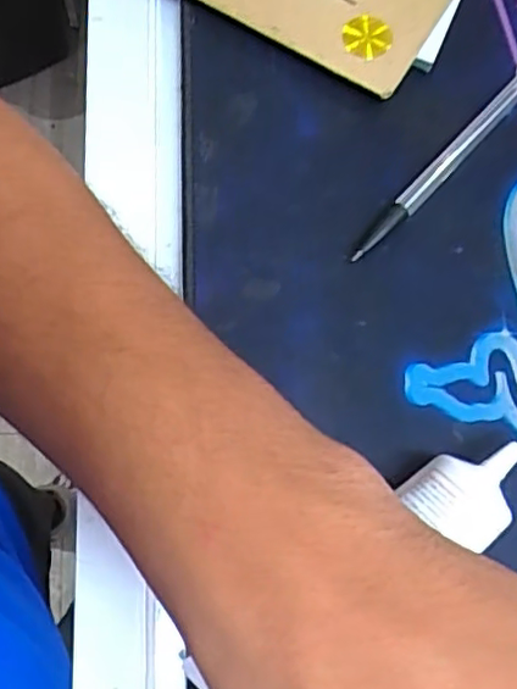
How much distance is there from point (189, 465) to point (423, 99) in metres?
0.210

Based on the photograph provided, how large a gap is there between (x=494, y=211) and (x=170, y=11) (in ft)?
0.505

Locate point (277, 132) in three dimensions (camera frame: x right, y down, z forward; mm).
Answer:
(6, -84, 294)

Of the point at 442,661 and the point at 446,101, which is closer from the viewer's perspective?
the point at 442,661

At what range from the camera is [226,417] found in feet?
0.518

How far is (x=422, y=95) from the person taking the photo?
30.0 cm

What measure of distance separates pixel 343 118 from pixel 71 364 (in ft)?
0.592

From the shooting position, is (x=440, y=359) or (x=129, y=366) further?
(x=440, y=359)

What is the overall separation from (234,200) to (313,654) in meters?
0.194

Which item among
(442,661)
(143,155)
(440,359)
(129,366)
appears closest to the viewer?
(442,661)

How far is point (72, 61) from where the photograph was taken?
4.659 feet

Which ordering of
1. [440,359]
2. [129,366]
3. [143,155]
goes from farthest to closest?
1. [143,155]
2. [440,359]
3. [129,366]

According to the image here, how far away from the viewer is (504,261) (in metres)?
0.285

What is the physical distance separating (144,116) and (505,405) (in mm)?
233

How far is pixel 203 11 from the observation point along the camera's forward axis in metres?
0.298

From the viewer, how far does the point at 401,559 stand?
0.470 feet

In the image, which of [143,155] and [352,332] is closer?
[352,332]

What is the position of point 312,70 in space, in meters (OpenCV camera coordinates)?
(0.020, -0.109, 0.299)

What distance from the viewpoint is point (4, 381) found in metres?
0.177

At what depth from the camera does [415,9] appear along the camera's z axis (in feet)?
0.986

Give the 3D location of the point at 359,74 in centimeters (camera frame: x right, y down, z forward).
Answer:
(3.8, -10.5, 29.4)

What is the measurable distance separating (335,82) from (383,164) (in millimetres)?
39

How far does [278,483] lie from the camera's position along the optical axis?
0.487 ft
